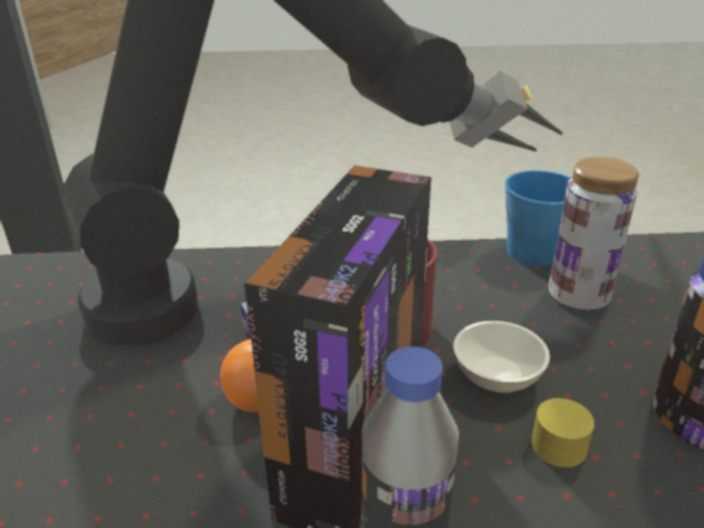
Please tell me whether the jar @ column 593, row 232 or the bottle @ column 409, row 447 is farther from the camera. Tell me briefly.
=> The jar, by depth.
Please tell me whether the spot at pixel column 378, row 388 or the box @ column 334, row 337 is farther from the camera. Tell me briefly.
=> The spot at pixel column 378, row 388, by depth.
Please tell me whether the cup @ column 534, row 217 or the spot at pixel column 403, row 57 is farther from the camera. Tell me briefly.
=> The cup @ column 534, row 217, by depth.
